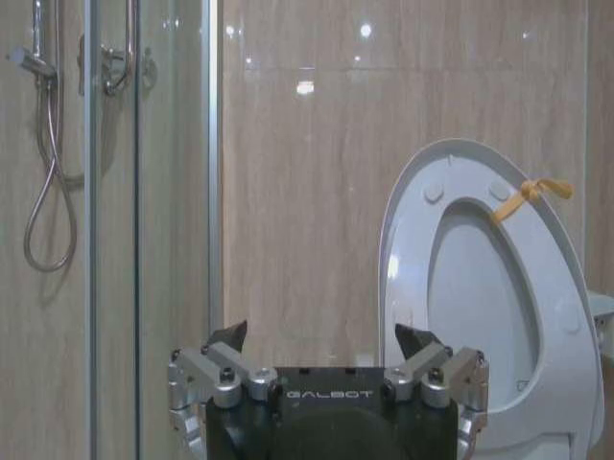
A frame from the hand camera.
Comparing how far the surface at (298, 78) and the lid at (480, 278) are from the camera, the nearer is the lid at (480, 278).
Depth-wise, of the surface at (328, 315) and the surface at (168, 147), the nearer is the surface at (168, 147).
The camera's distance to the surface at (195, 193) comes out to 80.1 centimetres.
